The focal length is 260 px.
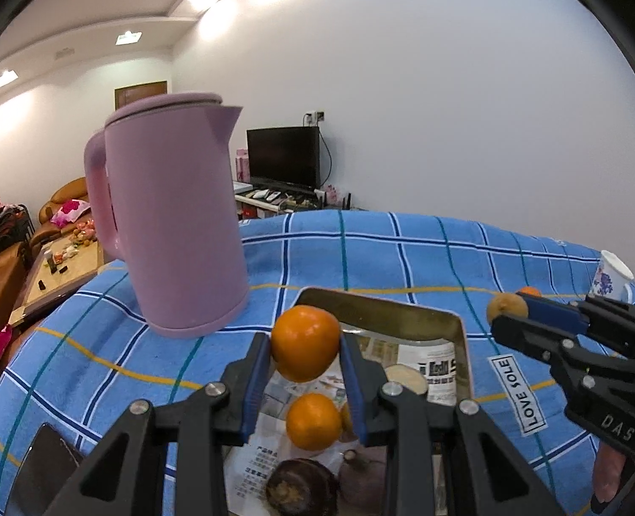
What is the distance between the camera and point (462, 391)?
0.490 feet

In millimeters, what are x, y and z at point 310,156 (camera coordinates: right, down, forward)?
(-43, -685, 1652)

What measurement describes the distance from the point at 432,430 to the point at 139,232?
23.7cm

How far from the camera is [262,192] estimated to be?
77.97 inches

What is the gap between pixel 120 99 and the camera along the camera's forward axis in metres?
2.44

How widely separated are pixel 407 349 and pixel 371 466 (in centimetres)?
13.9

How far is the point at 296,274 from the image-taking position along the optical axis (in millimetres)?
329

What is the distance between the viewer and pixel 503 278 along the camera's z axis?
32.1cm

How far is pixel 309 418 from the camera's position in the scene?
0.444 feet

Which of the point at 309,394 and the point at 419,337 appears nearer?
the point at 309,394

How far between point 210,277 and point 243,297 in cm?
5.8

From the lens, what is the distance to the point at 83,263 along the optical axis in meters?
1.00

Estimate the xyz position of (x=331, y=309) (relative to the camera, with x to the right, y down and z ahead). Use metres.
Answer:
(0.013, 0.048, 0.239)

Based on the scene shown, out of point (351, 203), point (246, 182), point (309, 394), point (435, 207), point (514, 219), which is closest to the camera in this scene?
point (309, 394)

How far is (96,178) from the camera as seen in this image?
0.20m

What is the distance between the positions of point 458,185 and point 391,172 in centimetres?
41.9

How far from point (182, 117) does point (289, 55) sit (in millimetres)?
2036

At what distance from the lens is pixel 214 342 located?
0.749 feet

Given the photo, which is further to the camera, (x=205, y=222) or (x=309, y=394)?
(x=205, y=222)

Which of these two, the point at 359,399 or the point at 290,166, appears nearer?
the point at 359,399

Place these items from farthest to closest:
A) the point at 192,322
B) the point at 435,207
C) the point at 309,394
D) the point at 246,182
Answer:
1. the point at 246,182
2. the point at 435,207
3. the point at 192,322
4. the point at 309,394

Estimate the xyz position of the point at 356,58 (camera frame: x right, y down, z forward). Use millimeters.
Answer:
(265, -1272, 1270)

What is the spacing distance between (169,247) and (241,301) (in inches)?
4.16
